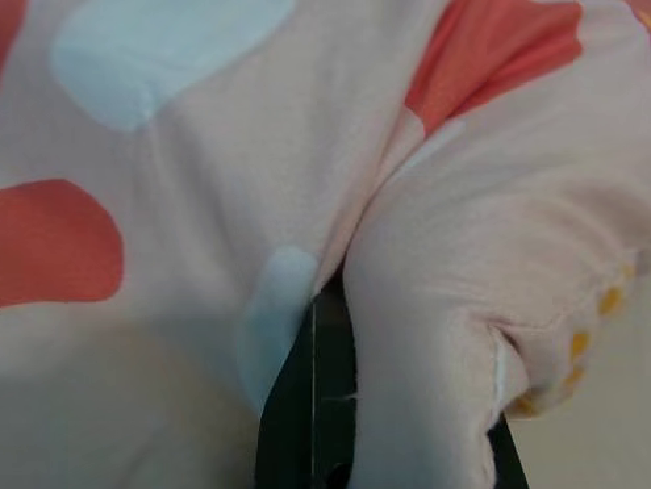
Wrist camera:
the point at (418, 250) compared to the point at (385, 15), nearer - The point at (418, 250).
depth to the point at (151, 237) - 100 millimetres.
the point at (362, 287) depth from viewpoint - 80 millimetres.
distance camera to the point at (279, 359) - 92 millimetres.
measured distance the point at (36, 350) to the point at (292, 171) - 54 millimetres.
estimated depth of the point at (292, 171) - 97 millimetres.
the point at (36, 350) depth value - 93 millimetres.
